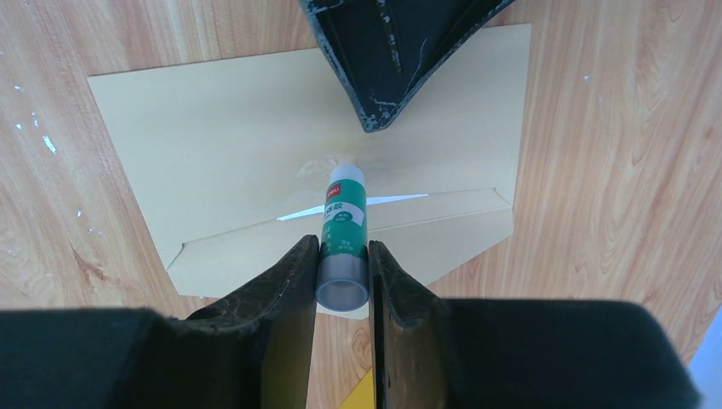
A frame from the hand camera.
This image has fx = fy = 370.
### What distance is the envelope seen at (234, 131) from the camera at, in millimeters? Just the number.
188

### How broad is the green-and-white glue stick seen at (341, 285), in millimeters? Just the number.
17

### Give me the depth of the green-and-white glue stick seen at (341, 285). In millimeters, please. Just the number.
127

